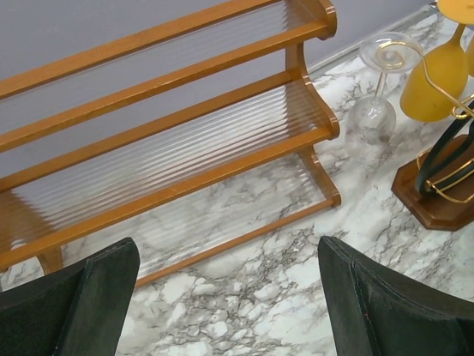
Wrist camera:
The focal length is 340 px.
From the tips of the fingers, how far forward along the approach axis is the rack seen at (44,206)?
about 0.221 m
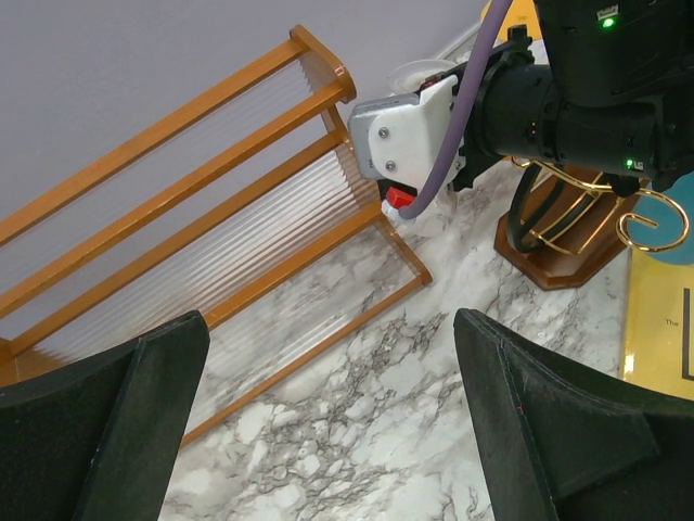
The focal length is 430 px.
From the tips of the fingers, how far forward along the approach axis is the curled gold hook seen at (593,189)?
about 0.164 m
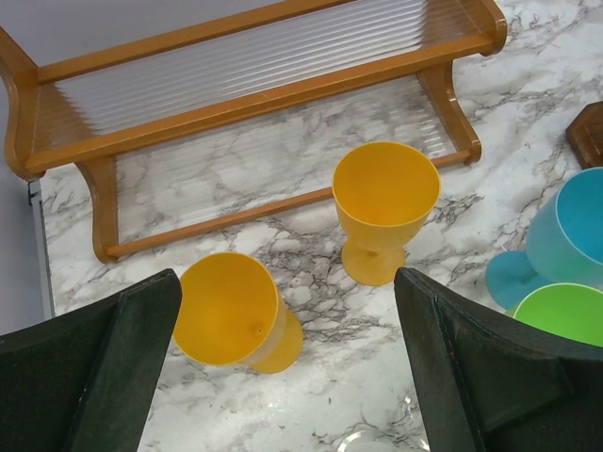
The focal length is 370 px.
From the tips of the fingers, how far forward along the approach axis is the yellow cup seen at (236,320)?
about 0.078 m
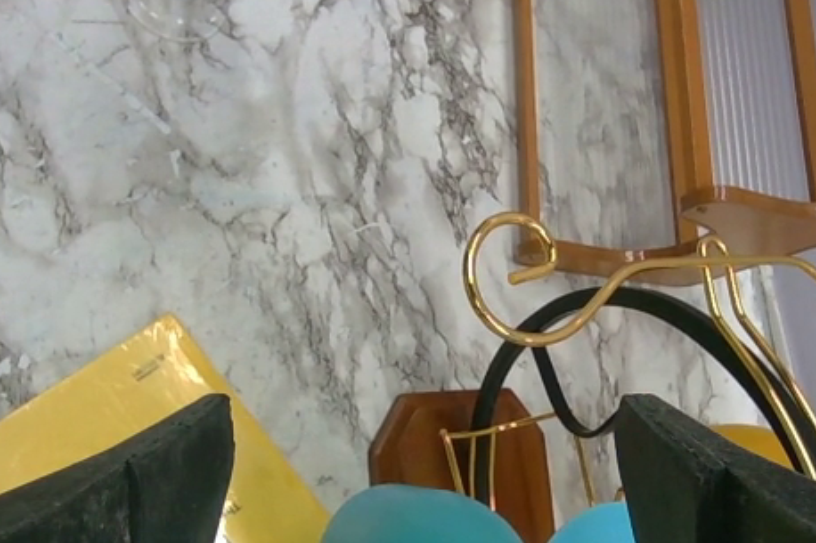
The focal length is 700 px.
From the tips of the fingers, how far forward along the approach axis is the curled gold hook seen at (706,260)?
about 0.125 m
